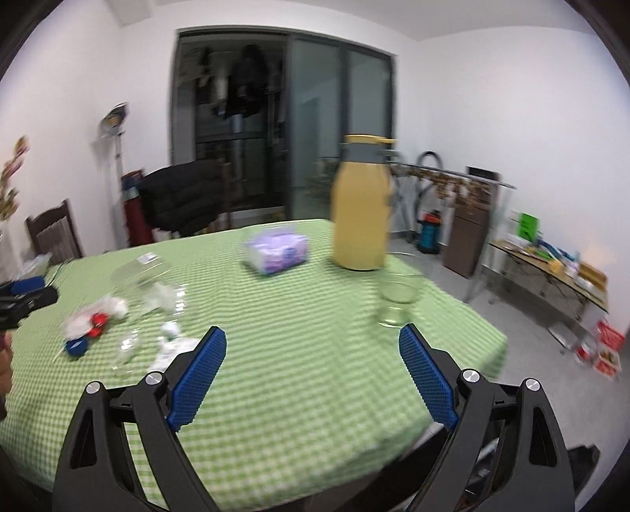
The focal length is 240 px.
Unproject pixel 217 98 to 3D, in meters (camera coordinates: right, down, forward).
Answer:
(-1.207, -2.067, 2.398)

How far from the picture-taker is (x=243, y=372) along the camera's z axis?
0.30 metres

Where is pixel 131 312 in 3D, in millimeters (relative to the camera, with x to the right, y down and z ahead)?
(-372, 104, 389)

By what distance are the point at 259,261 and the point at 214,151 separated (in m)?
3.37

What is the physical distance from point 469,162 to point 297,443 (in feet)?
8.83

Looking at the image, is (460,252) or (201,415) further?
(460,252)

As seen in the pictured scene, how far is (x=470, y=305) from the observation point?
1.62 meters

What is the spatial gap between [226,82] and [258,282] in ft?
10.14

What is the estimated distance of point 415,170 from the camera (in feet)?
6.83

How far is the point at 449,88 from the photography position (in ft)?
6.03

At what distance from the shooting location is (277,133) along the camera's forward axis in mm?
3055

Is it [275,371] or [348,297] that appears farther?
[348,297]

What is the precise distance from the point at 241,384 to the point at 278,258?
311 mm

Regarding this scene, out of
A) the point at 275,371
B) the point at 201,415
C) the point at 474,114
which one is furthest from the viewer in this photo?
the point at 474,114

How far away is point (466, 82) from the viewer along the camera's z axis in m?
1.62

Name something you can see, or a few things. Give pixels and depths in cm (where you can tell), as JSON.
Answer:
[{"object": "drinking glass", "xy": [398, 299]}, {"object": "purple tissue pack", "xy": [275, 252], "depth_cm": 53.1}, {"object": "side table", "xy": [563, 278]}, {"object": "yellow jug", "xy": [362, 213], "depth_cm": 51.9}, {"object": "dark coat", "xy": [180, 201], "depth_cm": 106.7}]

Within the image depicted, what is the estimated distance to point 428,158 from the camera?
2.47m

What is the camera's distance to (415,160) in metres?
2.61
